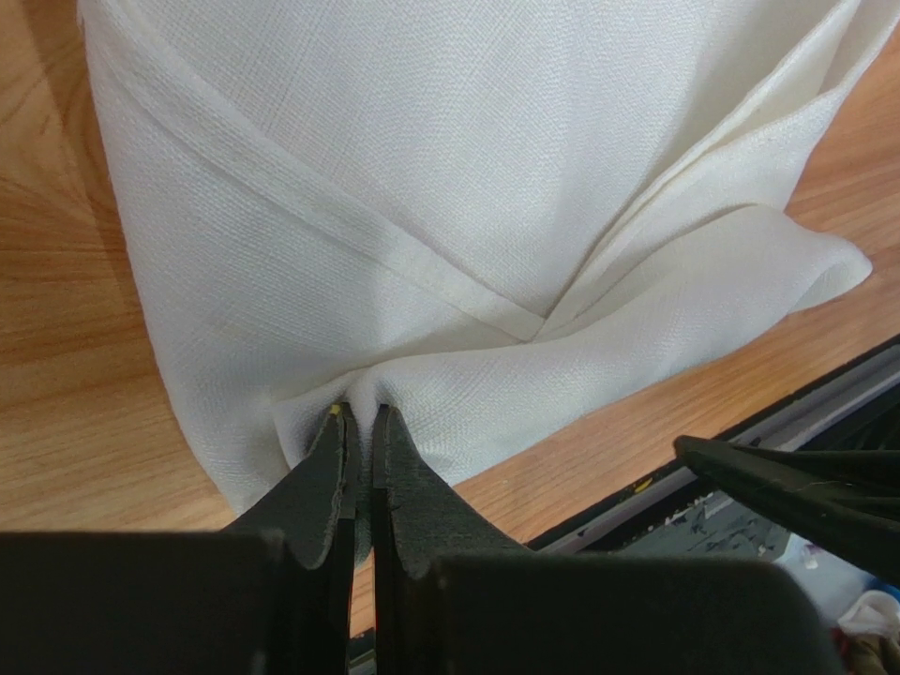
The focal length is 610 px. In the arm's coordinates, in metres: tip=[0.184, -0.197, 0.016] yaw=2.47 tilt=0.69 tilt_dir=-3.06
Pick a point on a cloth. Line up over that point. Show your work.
Cloth: at (455, 190)
Where the gripper would land: (343, 400)
Offset right in the picture ≈ 0.031 m
Offset up in the picture ≈ 0.051 m
Picture right, in the arm's axes = (cos(yaw), sin(yaw)) = (cos(2.47), sin(2.47)) = (-0.783, 0.622)
Picture up, in the arm's axes = (-sin(yaw), cos(yaw)) = (-0.622, -0.783)
Move = offset right × picture right + offset up × picture up = 0.031 × (-0.783, 0.622) + 0.051 × (-0.622, -0.783) = (-0.056, -0.021) m
Target = tip + move = (0.184, -0.197) + (-0.056, -0.021) = (0.128, -0.218) m
Distance to move = √((-0.056)² + (-0.021)²) = 0.060 m
Lined up before the move (within 0.02 m)? 0.060 ≥ 0.02, so no
